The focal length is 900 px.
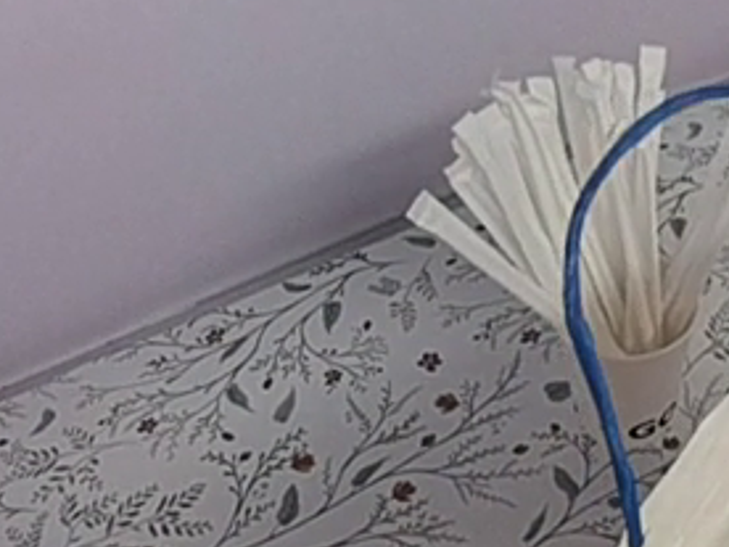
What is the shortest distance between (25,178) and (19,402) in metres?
0.183

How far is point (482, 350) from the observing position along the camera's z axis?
0.638 meters

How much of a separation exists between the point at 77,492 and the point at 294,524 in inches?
6.58

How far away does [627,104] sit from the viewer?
0.462 metres

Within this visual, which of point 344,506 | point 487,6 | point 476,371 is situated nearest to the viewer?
point 344,506

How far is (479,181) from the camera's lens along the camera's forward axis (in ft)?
1.485

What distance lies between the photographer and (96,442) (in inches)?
25.46

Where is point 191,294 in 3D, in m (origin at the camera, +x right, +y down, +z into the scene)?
(-0.143, 0.019, 0.740)

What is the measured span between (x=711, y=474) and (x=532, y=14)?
0.529 meters

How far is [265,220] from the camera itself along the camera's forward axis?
0.726 metres

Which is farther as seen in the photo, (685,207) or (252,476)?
(685,207)

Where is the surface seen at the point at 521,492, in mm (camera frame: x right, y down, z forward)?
(95, 139, 550)

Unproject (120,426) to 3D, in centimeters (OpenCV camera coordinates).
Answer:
(-18.3, 11.5, 65.4)

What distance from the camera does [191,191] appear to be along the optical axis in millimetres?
685

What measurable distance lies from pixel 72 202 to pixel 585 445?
0.402 m

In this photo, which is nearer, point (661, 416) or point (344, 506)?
point (661, 416)

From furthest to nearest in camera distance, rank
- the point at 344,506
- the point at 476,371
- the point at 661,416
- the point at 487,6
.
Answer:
the point at 487,6 → the point at 476,371 → the point at 344,506 → the point at 661,416

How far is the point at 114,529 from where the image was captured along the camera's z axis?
0.589 meters

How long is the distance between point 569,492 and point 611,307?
0.402ft

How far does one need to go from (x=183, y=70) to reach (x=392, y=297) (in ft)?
0.758

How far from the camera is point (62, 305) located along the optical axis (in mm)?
699

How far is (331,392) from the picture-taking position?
638 millimetres

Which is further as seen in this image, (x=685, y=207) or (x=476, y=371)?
(x=685, y=207)
